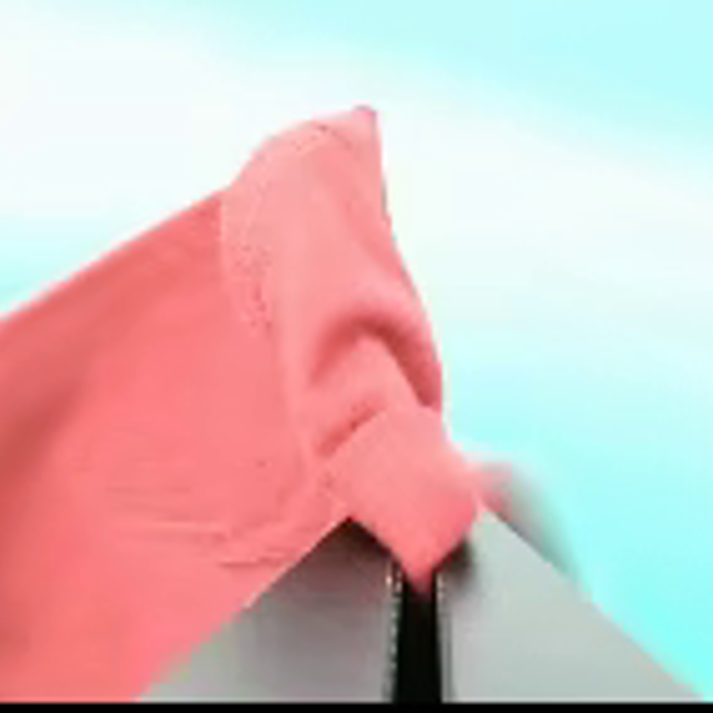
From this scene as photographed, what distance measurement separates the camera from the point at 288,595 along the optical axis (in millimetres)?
127

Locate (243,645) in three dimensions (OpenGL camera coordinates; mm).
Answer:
(-11, -29, -117)

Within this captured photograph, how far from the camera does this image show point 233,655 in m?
0.114

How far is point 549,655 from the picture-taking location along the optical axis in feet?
0.384

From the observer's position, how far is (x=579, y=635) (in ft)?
0.396

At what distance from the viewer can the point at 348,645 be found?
4.68 inches

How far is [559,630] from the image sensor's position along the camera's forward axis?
121mm

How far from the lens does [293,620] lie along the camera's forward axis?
0.403ft

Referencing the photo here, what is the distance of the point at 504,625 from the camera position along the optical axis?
128 millimetres

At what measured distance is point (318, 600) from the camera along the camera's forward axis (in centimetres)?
12.8
